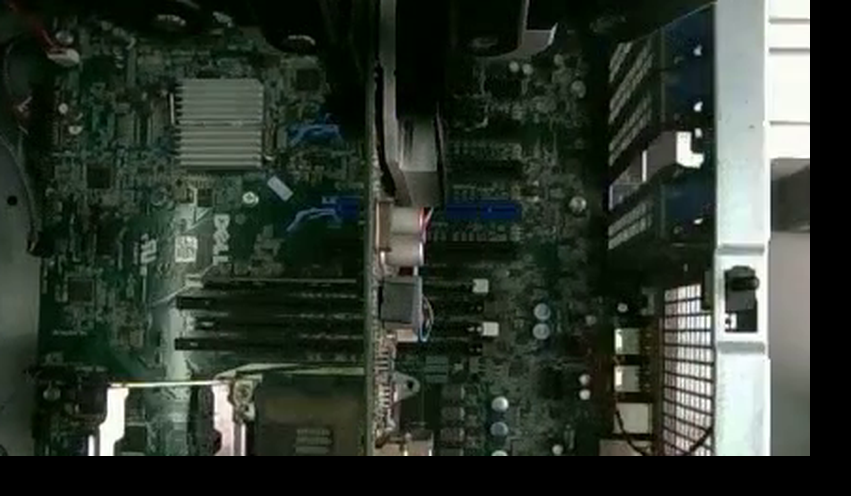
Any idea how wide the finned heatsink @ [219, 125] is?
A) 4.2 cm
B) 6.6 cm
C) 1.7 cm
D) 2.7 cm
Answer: A
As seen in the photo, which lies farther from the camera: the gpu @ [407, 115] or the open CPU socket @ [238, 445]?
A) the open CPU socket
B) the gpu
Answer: A
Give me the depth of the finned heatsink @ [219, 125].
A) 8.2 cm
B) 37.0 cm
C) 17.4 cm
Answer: B
